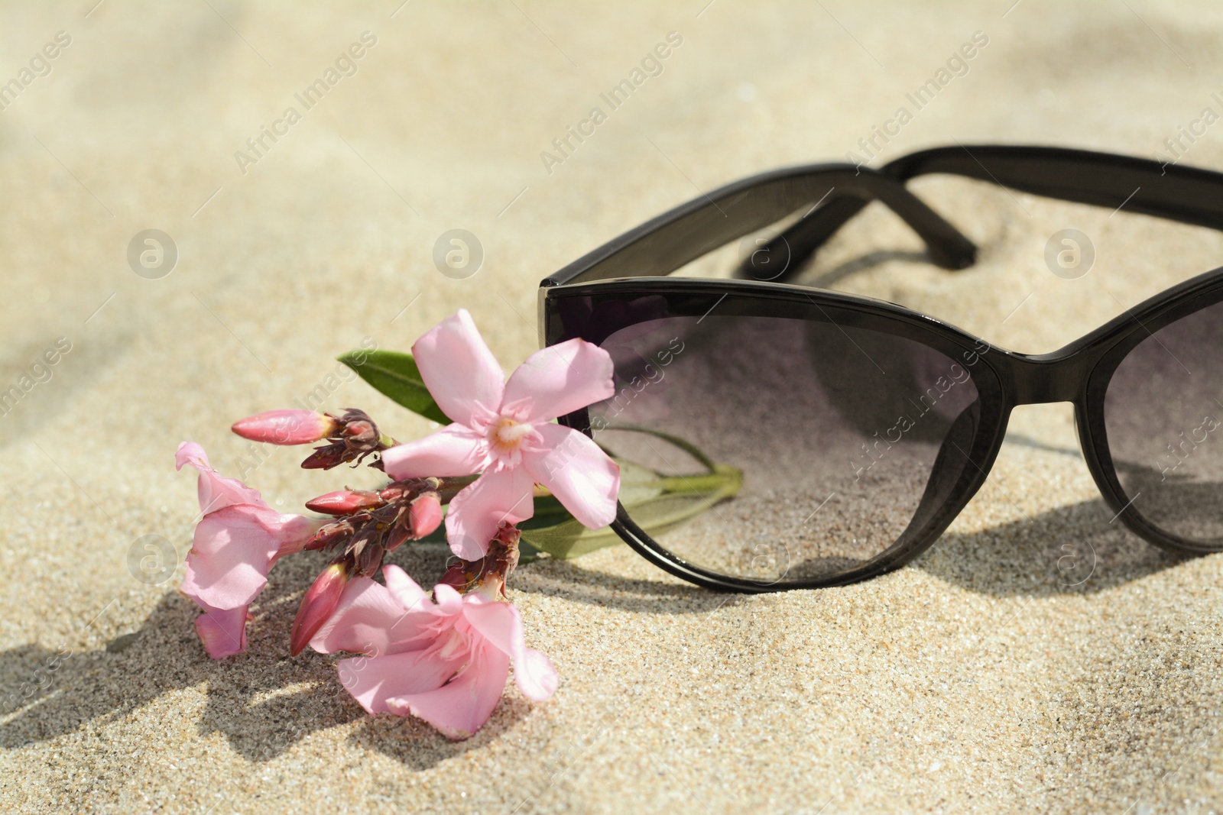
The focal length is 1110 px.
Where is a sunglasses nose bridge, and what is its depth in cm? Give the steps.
Position in the image: (1046, 378)
Edge pixels: (1008, 378), (1086, 376)
Size in pixels = sqrt((1086 - 1008)^2 + (378 - 376)^2) = 78 px
True size ≈ 1.2 cm
Distance = focal length * true size / size in pixels = 1110 * 1.2 / 78 = 17.1 cm
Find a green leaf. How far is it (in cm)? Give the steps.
Position in the image: (395, 380)
Edge pixels: (350, 350), (449, 418)
Size in pixels = sqrt((449 - 350)^2 + (418 - 350)^2) = 120 px
True size ≈ 1.9 cm
Distance = focal length * true size / size in pixels = 1110 * 1.9 / 120 = 17.6 cm
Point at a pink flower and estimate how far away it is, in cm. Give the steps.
Position in the image: (509, 431)
Edge pixels: (423, 336), (592, 527)
Size in pixels = sqrt((592 - 423)^2 + (527 - 336)^2) = 255 px
True size ≈ 3.3 cm
Distance = focal length * true size / size in pixels = 1110 * 3.3 / 255 = 14.4 cm
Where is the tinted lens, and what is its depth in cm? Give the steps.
Position in the image: (786, 440)
Edge pixels: (595, 425), (969, 447)
Size in pixels = sqrt((969 - 595)^2 + (447 - 425)^2) = 375 px
True size ≈ 5.9 cm
Distance = focal length * true size / size in pixels = 1110 * 5.9 / 375 = 17.5 cm
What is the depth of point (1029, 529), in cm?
18.7
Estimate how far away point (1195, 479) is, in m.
0.188
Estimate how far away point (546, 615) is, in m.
0.161
